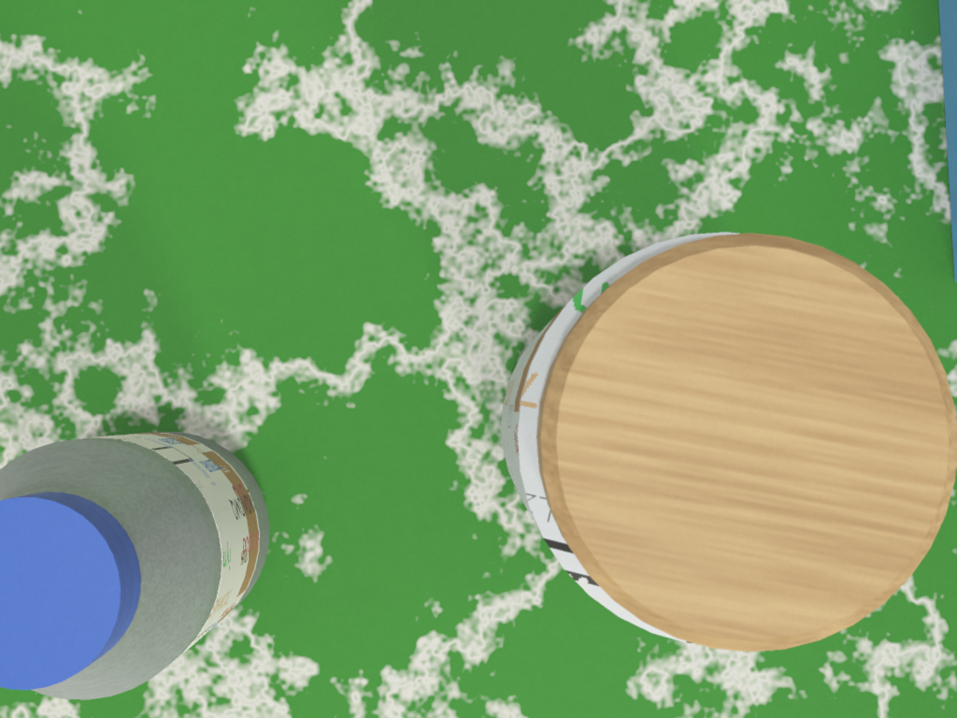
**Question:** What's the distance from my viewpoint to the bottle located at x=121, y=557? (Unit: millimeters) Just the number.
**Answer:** 211

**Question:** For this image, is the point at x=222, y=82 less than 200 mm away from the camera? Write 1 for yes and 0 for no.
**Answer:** 0

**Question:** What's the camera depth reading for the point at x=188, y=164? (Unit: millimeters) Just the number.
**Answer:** 310

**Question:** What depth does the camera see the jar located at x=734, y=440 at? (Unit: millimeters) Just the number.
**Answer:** 180

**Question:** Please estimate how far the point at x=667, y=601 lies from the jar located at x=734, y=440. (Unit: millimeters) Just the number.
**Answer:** 24

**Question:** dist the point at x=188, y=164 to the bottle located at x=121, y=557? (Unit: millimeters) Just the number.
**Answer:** 126

